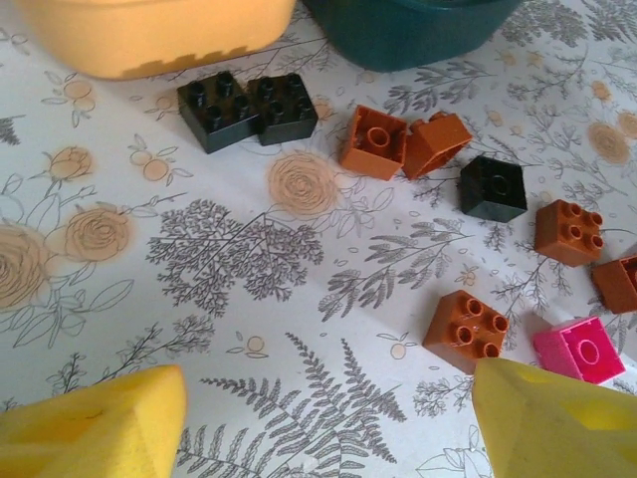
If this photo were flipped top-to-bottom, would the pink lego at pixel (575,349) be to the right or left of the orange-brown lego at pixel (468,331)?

right

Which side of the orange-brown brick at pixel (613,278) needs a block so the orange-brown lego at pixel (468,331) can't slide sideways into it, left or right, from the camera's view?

left

